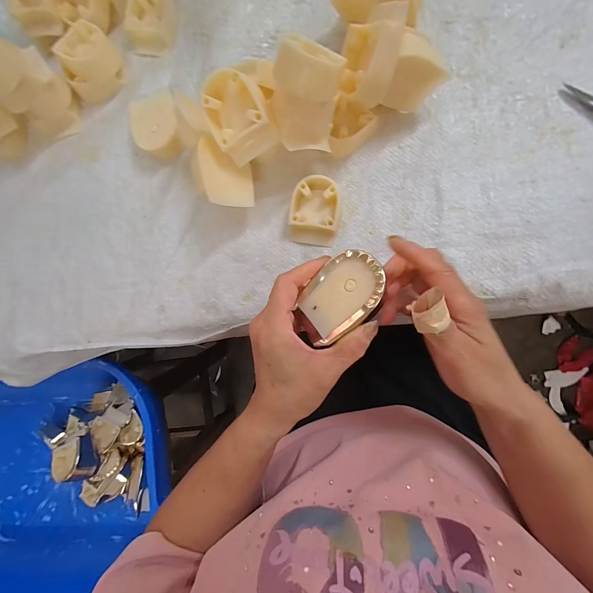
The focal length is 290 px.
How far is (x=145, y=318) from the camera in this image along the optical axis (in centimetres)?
30.2

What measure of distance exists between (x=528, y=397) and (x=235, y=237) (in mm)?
275

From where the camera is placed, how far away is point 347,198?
0.931 ft

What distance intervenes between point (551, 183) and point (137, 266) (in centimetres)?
40.3

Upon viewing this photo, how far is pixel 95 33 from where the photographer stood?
0.972 feet

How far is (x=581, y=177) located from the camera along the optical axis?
253 mm

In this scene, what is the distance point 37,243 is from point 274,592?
39.7 cm

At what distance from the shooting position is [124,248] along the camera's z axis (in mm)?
309

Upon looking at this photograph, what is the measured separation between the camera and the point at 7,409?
588 mm

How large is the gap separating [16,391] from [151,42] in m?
0.677

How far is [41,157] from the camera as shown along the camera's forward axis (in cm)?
33.4

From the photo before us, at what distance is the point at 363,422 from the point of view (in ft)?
0.963

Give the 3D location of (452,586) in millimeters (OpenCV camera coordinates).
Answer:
(86, 161, 160)

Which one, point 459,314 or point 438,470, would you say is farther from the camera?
point 438,470

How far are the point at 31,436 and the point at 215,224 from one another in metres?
0.677

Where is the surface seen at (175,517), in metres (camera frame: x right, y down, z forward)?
(-0.098, 0.179, 0.233)

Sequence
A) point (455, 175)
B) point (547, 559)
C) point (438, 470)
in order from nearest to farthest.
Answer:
point (547, 559) → point (438, 470) → point (455, 175)

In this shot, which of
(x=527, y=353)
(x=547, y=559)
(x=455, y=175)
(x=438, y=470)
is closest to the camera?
(x=547, y=559)

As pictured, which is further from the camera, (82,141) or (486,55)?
(82,141)

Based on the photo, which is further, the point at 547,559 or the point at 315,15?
the point at 315,15

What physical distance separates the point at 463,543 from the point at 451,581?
0.86 inches

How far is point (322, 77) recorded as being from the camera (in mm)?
199

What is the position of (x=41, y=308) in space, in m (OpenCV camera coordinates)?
(-0.282, 0.013, 0.318)
